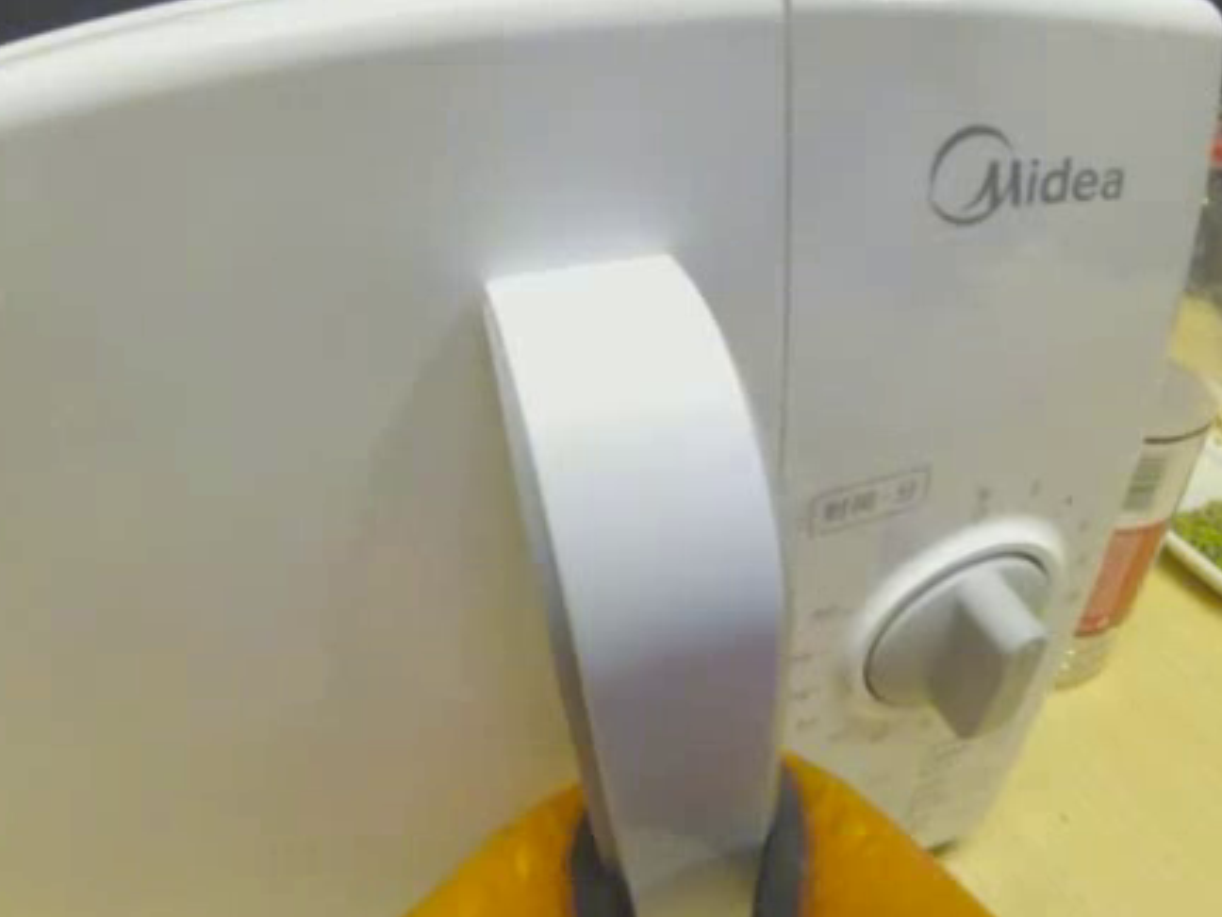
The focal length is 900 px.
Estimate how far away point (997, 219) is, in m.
0.113
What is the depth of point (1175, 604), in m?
0.332
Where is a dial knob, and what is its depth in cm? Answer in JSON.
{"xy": [963, 641], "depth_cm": 14.8}
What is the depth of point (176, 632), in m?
0.105
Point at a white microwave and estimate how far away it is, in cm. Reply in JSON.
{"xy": [148, 519], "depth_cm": 9.5}
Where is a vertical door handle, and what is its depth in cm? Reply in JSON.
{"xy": [629, 519], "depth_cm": 8.4}
